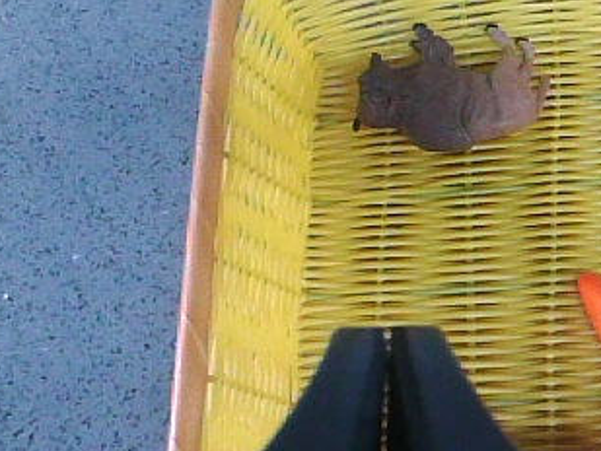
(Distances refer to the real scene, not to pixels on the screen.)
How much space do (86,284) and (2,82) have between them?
0.401ft

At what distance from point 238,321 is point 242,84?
0.10 metres

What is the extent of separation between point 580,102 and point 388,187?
10.1 centimetres

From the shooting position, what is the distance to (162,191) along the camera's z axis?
0.47 metres

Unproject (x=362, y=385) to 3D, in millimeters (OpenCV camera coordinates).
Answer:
(6, 16, 96)

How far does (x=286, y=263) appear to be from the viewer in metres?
0.42

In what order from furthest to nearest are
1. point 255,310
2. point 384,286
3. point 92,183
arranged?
1. point 92,183
2. point 384,286
3. point 255,310

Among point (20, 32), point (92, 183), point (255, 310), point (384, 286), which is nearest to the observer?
point (255, 310)

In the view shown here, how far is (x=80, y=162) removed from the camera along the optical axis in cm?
48.0

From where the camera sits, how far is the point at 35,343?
0.45m

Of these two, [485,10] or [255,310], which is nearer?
[255,310]

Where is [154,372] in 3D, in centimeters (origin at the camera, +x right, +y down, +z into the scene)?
(-6.4, 6.4, 43.7)

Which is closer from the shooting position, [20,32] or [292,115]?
[292,115]

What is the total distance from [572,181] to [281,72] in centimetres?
14.2

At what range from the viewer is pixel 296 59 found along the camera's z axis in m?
0.45

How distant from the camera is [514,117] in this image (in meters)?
0.43

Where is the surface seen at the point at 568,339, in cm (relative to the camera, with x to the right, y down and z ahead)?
(11.5, 4.9, 40.6)

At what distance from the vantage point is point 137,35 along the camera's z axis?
501mm

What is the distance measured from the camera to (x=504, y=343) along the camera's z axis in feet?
1.34

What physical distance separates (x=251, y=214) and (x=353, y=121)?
0.275 ft

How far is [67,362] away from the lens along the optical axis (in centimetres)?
44.5

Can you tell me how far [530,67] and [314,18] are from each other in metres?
0.10

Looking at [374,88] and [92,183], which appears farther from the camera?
[92,183]
